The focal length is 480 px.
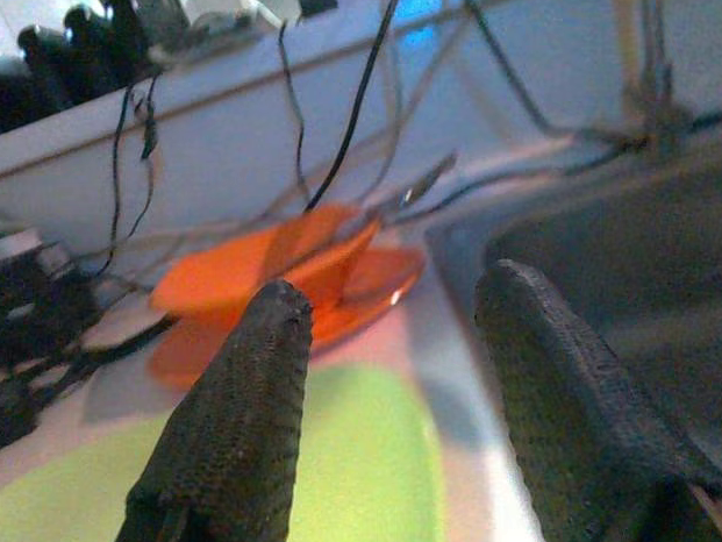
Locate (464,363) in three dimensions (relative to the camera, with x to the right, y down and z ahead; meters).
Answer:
(0.057, 0.052, 0.259)

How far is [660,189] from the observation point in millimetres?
442

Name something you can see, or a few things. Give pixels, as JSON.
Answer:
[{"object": "orange bowl", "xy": [276, 270]}]

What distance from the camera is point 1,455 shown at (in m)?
0.336

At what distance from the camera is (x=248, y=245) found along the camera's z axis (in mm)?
443

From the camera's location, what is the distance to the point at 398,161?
522mm

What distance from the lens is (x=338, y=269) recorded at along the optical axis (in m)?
0.322

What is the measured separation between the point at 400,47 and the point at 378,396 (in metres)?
0.379

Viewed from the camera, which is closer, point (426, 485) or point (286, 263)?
point (426, 485)

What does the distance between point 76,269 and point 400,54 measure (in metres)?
0.440

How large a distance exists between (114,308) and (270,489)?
1.872ft

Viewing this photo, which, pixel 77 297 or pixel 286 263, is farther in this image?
pixel 77 297

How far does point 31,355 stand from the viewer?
0.481 meters

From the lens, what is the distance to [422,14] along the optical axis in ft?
1.502

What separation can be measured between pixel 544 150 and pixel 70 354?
0.528 m

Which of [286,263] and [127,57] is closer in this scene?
[286,263]

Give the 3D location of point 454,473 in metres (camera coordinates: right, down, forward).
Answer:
(0.038, 0.082, 0.188)

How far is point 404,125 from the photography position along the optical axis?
1.651ft
